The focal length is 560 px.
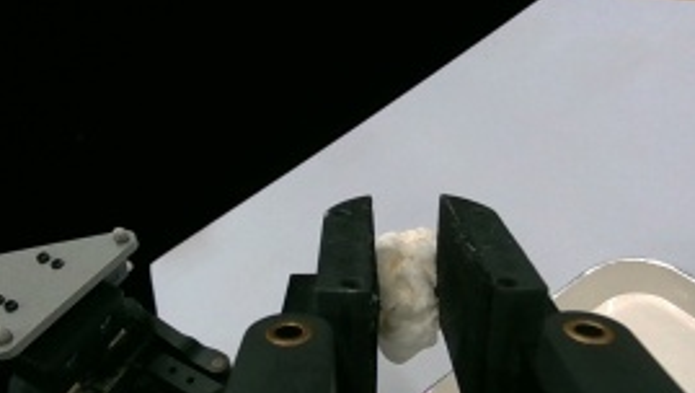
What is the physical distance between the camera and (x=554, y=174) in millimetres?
367

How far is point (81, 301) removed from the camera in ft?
0.691

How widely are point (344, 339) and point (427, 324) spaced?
25mm

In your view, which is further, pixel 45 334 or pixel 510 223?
pixel 510 223

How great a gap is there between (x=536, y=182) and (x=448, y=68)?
23.0 cm

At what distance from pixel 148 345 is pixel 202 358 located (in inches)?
0.95

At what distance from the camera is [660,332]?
246 mm

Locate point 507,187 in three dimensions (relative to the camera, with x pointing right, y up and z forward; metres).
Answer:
(0.109, 0.006, 0.380)

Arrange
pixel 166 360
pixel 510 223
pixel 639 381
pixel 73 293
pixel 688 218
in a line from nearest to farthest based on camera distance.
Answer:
1. pixel 639 381
2. pixel 73 293
3. pixel 166 360
4. pixel 688 218
5. pixel 510 223

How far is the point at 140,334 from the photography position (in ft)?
0.795

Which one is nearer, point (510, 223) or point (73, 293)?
point (73, 293)

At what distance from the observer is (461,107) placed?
0.494 metres

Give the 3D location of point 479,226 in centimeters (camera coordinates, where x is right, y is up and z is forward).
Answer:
(2.0, -0.4, 8.4)

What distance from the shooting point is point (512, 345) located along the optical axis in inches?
2.86

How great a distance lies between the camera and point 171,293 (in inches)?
19.58

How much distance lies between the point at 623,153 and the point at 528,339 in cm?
31.7

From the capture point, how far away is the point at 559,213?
337 millimetres

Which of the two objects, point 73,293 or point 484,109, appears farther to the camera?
point 484,109

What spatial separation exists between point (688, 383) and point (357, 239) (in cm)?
20.7

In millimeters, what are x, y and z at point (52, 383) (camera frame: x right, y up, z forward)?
(-107, -68, 205)

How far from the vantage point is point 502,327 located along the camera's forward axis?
7.2 centimetres

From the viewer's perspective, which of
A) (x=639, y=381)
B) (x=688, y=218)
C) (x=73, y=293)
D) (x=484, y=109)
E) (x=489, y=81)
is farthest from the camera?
(x=489, y=81)

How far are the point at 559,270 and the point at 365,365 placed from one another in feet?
0.845
